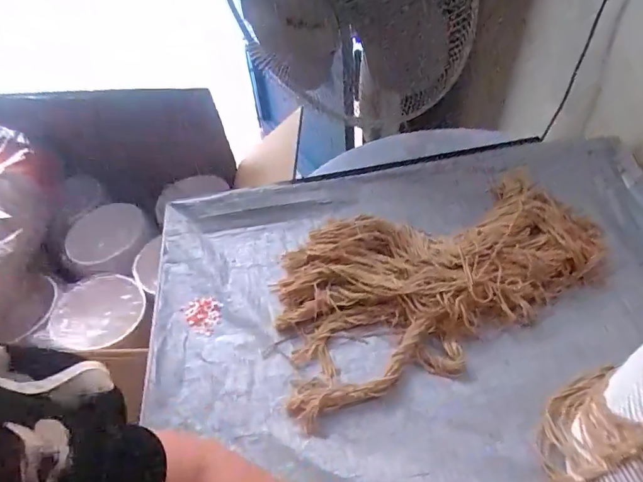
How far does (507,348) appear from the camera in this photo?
486 mm

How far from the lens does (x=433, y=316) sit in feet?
1.612

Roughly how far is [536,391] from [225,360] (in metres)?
0.331

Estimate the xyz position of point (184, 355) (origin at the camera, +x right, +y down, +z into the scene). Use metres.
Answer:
(-0.156, 0.131, 0.515)

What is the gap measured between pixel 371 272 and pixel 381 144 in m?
0.319

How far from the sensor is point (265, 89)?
91.2 cm

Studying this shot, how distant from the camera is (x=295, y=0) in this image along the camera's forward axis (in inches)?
23.62

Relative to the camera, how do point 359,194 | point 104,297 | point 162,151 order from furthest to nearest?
1. point 162,151
2. point 104,297
3. point 359,194

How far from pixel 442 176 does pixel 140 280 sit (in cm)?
57.2

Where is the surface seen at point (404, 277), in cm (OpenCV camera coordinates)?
(9.7, 4.2, 52.5)

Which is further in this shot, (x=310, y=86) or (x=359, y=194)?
(x=310, y=86)

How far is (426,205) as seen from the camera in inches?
25.60

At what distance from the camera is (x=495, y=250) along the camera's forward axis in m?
0.521

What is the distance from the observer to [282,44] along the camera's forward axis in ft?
2.408

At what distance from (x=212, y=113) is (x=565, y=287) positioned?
27.34 inches

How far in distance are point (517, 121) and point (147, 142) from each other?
0.841 m

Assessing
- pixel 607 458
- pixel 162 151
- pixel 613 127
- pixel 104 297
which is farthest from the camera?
pixel 162 151

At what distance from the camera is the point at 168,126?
913 millimetres

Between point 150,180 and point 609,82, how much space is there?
902mm

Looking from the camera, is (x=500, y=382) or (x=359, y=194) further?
(x=359, y=194)

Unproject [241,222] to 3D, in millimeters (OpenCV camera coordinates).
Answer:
(-113, -26, 639)

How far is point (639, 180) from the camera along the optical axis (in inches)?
25.70

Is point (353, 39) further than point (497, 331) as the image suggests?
Yes
